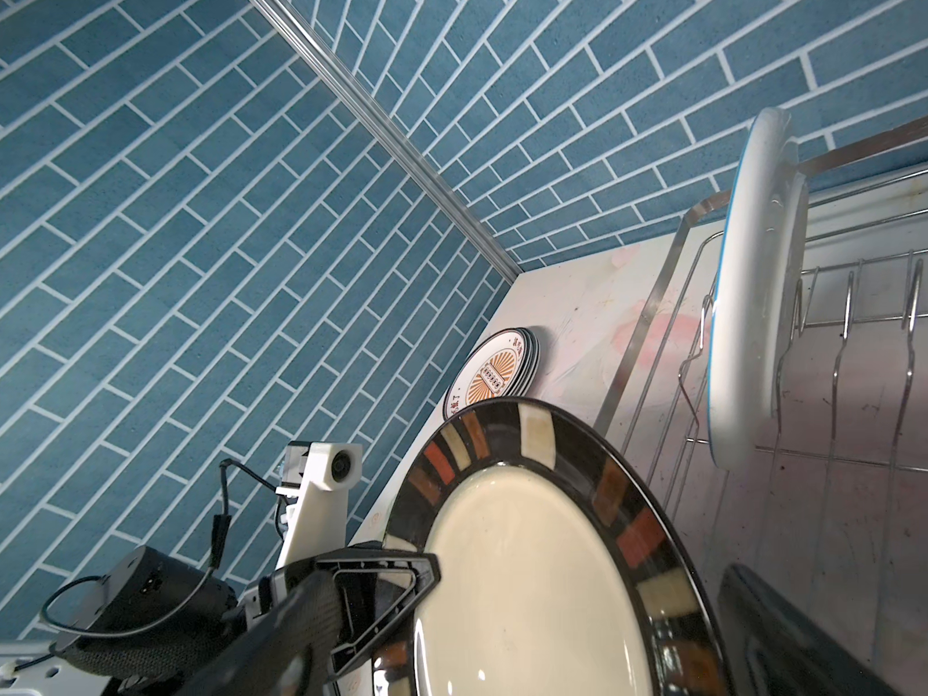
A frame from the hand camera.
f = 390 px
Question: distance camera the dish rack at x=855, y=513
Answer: 0.252 m

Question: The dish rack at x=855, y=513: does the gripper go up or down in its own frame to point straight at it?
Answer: down

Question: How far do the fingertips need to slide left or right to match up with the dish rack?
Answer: right 0.217 m

